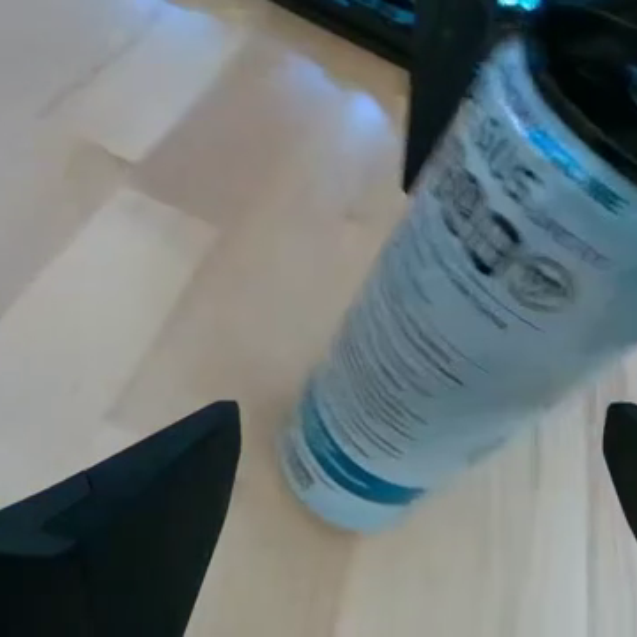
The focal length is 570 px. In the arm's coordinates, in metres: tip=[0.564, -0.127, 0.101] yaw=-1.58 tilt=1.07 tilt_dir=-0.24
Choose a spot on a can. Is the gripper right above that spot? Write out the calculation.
Can: pixel (593, 214)
Going straight down, the gripper lands at: (280, 568)
Offset right in the image ≈ 0.008 m
Offset up in the image ≈ 0.014 m
Image right, in the arm's axes = (cos(yaw), sin(yaw)) = (cos(-1.58), sin(-1.58)) = (-0.009, -1.000)
Image up, in the arm's axes = (-sin(yaw), cos(yaw)) = (1.000, -0.009)
Move = offset right × image right + offset up × image up = 0.008 × (-0.009, -1.000) + 0.014 × (1.000, -0.009) = (0.014, -0.008) m
Target = tip + move = (0.564, -0.127) + (0.014, -0.008) = (0.578, -0.135) m
Length of the move = √(0.014² + (-0.008)²) = 0.016 m
Lined up (within 0.02 m)? 0.016 < 0.02, so yes
